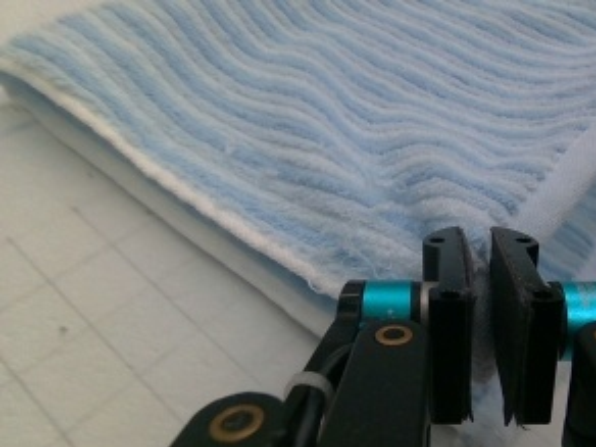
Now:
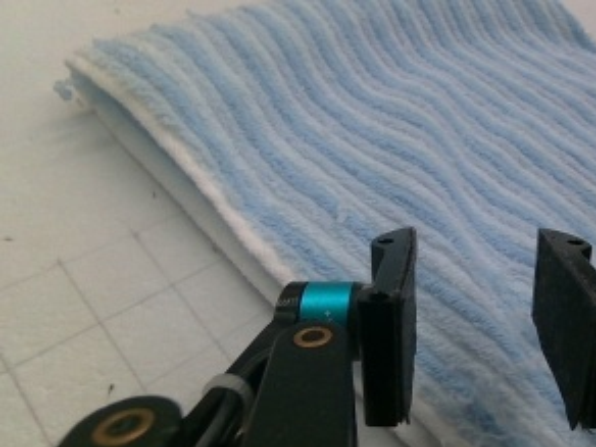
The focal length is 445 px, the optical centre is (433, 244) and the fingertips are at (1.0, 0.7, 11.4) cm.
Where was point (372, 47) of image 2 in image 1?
[265, 7]
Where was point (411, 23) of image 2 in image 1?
out of view
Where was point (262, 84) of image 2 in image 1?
[155, 47]
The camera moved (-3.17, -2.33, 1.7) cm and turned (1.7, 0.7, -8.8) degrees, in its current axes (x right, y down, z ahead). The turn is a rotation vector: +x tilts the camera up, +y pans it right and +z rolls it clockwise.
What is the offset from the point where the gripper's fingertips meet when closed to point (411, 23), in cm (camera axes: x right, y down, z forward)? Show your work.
In image 1: out of view, so can't triangulate
Depth ~ 23.5 cm
Right of the camera = (x - centre x) * depth / focal length = (411 - 433) * 23.5 / 445 = -1.2 cm
Down from the camera = (y - centre y) * depth / focal length = (23 - 244) * 23.5 / 445 = -11.7 cm
From the fingertips = (right, down, depth) - fingertips = (-1.2, -11.7, 23.5) - (1.0, 0.7, 11.4) = (-2.2, -12.4, 12.1) cm
Is that point where the fingertips would close? no
